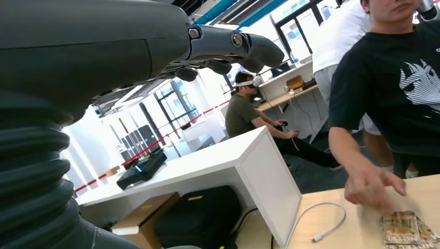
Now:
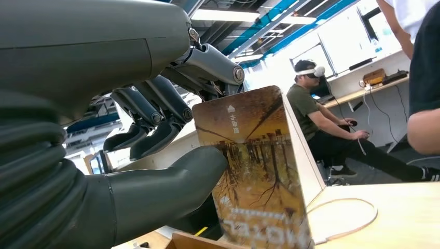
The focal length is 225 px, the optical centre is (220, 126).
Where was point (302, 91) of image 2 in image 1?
[244, 100]
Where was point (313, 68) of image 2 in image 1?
[252, 80]
